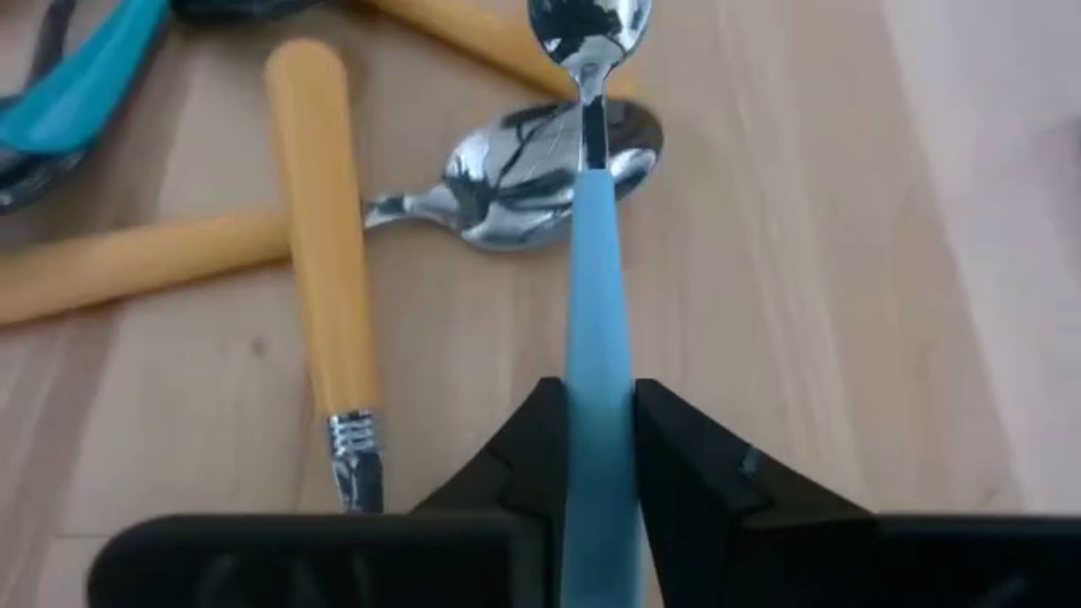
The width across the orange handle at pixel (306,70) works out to 1.6 cm.
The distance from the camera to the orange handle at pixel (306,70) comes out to 13.6 cm.
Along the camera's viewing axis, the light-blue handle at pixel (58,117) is 13.2 cm out.
